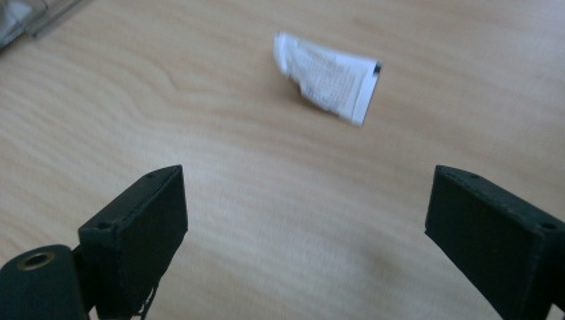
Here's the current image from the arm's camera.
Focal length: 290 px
How long is the white packet seen at (335, 75) in reality? Use m. Round it. Just the number. 0.06
